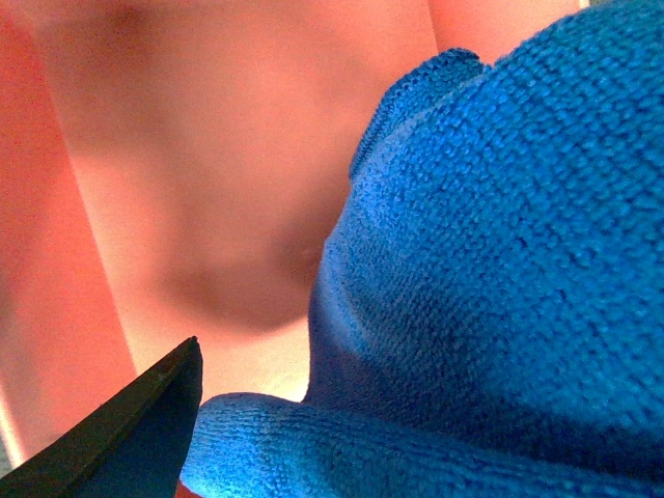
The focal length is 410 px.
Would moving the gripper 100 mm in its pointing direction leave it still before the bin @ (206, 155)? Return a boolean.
true
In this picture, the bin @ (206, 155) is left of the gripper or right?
Left, as far as I can tell.
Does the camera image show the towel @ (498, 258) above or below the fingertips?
In the camera image, the towel @ (498, 258) is above the fingertips.
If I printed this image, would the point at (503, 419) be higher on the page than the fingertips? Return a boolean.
False.
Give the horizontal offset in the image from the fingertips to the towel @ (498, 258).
It's 0.7 in to the right.
